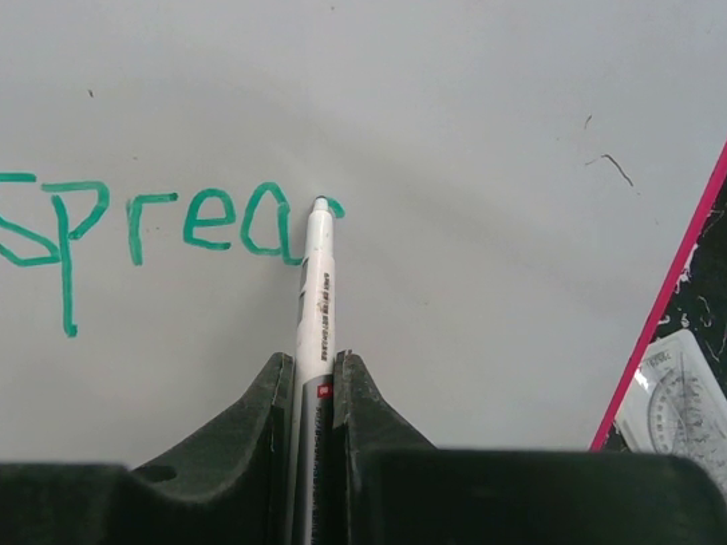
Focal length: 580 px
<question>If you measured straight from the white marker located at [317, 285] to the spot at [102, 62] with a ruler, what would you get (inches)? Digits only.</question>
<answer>3.3</answer>
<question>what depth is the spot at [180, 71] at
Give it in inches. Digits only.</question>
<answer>6.3</answer>
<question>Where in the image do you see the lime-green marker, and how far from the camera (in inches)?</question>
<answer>not visible</answer>
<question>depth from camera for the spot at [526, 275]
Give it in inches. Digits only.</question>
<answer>8.8</answer>
